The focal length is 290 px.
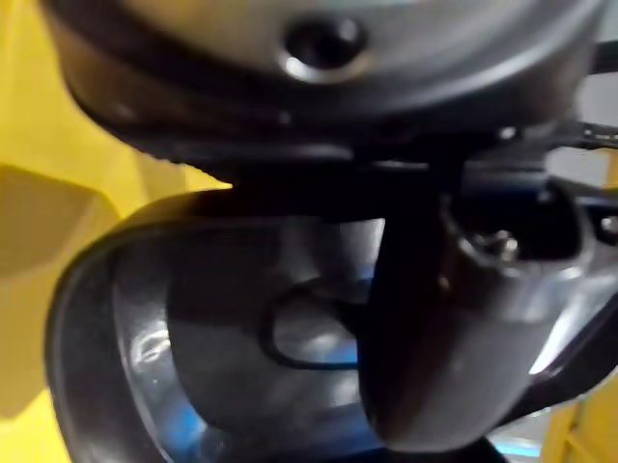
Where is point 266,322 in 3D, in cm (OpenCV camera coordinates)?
(-2.1, 2.8, 10.8)

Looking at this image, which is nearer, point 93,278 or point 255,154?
point 255,154

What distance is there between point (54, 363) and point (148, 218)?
50mm

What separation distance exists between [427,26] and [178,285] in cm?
9.4

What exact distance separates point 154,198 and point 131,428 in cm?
15.8

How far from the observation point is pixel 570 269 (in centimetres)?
4.6

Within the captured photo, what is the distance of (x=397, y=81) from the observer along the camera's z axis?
0.046 metres

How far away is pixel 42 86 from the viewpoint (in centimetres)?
11.8

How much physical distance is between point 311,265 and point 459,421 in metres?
0.058

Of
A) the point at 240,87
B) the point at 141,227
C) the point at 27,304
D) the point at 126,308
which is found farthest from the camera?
the point at 27,304

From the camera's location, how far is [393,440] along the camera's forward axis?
7.7 centimetres

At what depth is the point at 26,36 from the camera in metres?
0.107

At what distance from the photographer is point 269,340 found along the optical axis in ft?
0.366

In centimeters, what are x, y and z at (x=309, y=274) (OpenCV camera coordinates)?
(-0.4, 0.9, 10.0)

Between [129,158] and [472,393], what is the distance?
0.213 metres

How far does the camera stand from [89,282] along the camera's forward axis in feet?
0.258

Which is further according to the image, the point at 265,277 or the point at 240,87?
the point at 265,277

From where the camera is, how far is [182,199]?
7.8 cm

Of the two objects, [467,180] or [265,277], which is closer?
[467,180]

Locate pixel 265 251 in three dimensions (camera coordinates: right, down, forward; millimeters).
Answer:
(-18, 1, 92)

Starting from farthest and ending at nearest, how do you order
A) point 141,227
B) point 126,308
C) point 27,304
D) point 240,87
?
1. point 27,304
2. point 126,308
3. point 141,227
4. point 240,87

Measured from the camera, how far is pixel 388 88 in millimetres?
46

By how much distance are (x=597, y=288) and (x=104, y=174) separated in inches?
10.32
